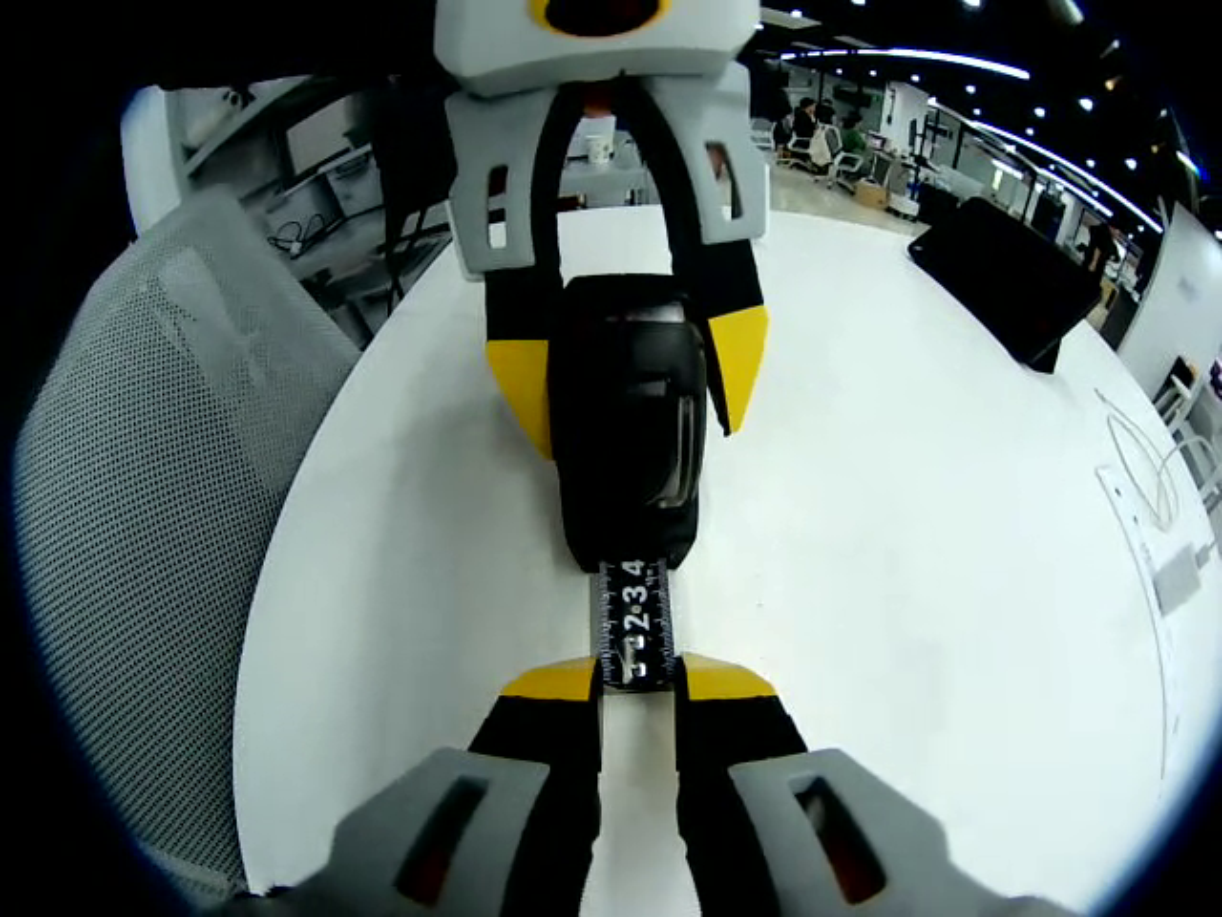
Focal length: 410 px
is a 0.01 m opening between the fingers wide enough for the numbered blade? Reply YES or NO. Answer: NO
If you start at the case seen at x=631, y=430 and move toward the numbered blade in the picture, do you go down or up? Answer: down
